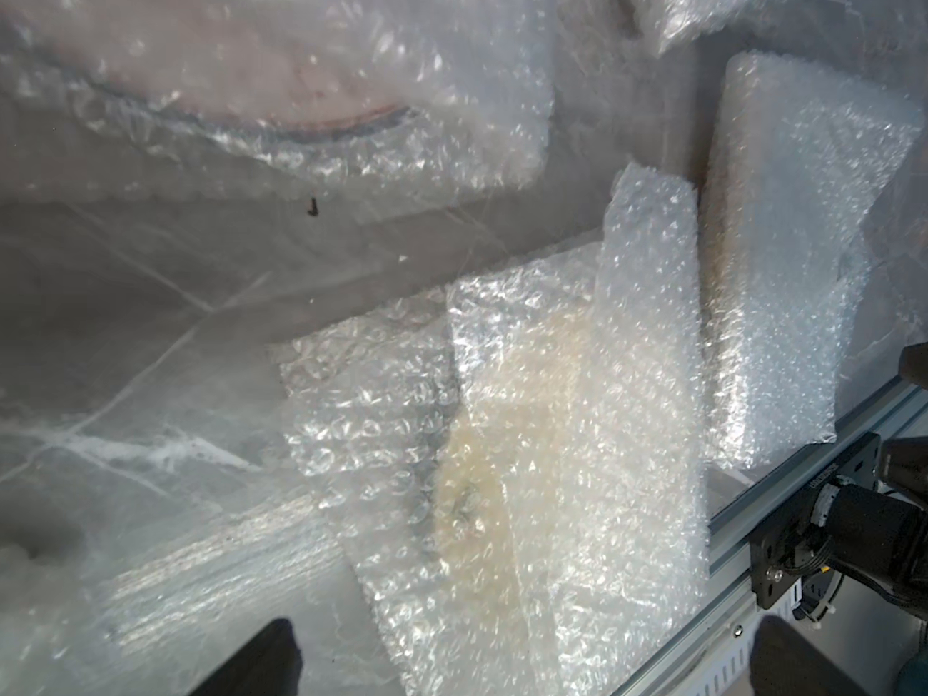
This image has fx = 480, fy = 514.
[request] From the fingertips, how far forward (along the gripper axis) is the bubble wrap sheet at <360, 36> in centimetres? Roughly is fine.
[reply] 6 centimetres
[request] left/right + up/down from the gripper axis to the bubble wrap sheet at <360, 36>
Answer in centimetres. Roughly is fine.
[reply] 4 centimetres left, 10 centimetres up
